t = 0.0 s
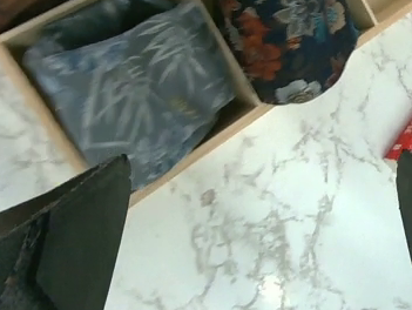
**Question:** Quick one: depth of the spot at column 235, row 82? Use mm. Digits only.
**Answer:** 291

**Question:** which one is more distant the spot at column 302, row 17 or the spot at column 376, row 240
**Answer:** spot at column 376, row 240

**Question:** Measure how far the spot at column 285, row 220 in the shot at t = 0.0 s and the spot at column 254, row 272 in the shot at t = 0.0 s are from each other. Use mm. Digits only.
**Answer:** 45

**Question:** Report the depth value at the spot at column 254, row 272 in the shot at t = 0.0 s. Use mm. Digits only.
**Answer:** 348

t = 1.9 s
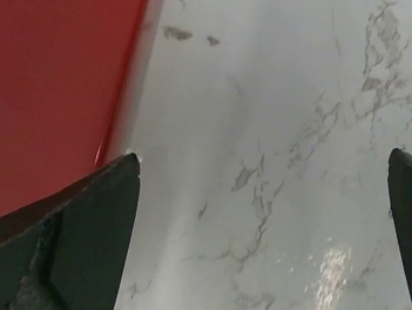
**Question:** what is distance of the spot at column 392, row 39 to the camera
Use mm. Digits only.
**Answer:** 202

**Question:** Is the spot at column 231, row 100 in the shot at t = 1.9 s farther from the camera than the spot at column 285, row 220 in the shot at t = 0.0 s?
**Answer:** No

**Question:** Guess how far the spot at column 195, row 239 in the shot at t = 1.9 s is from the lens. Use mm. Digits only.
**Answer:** 200

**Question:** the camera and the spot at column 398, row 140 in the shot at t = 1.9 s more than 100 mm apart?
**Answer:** Yes

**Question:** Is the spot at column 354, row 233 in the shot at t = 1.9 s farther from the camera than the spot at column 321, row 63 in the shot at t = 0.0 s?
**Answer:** No

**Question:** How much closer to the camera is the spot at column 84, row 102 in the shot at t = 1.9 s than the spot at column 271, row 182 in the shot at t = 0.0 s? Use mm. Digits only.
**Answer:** 168

